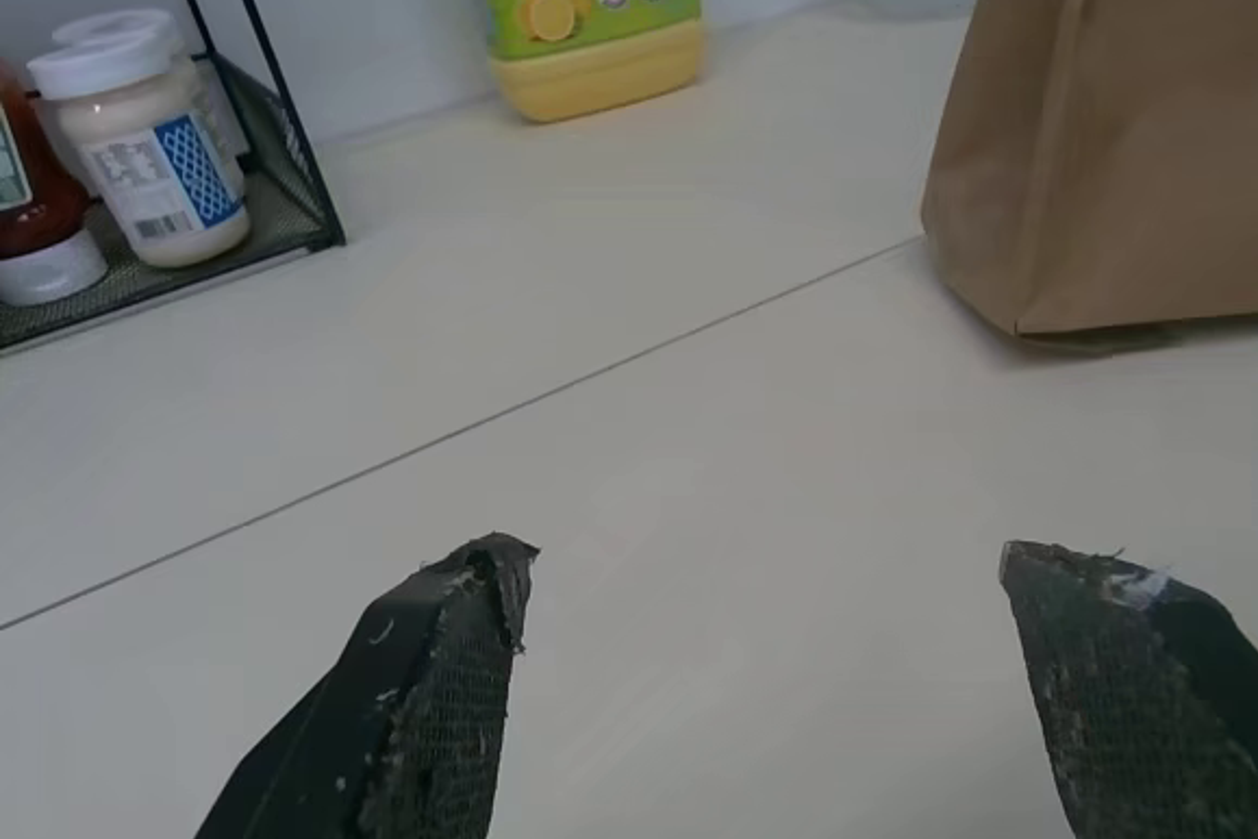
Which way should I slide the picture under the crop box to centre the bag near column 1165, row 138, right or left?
Left
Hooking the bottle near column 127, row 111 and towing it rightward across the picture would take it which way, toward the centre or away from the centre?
Toward the centre
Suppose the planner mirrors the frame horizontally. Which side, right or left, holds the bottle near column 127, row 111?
Right
